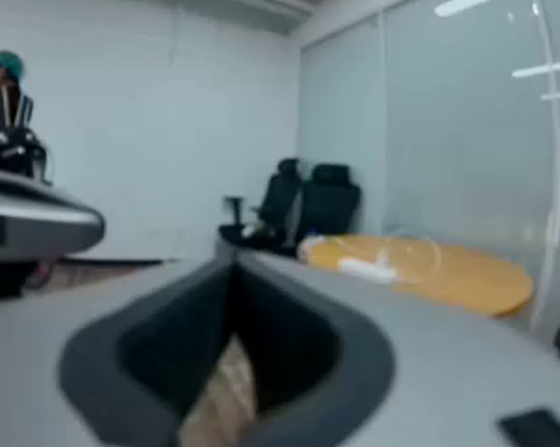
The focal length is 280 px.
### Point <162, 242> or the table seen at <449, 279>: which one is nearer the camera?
The table seen at <449, 279>.

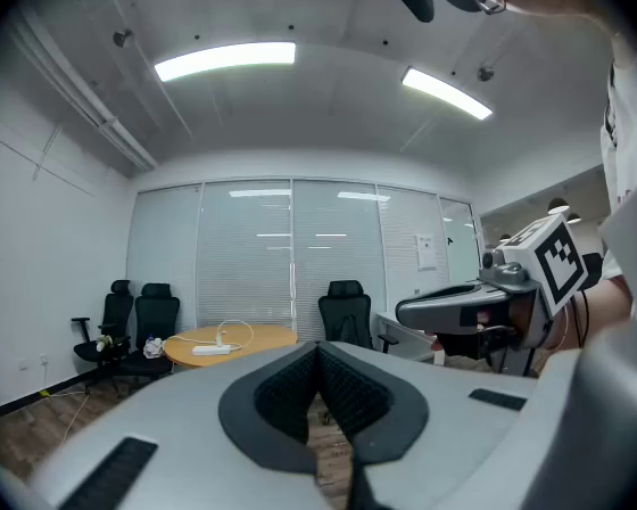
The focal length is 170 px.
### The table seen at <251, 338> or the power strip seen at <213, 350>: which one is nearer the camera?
The power strip.

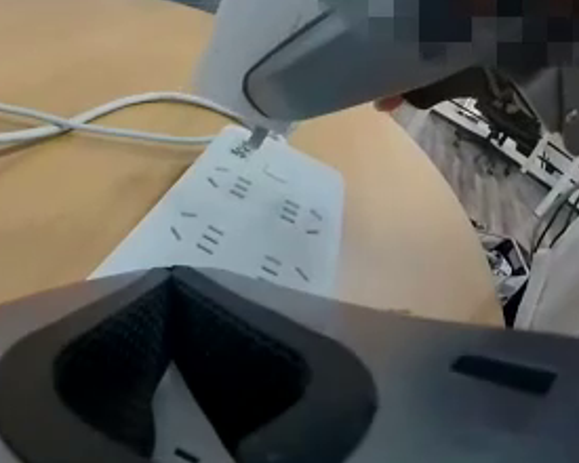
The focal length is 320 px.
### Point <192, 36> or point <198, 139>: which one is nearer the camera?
Point <198, 139>.

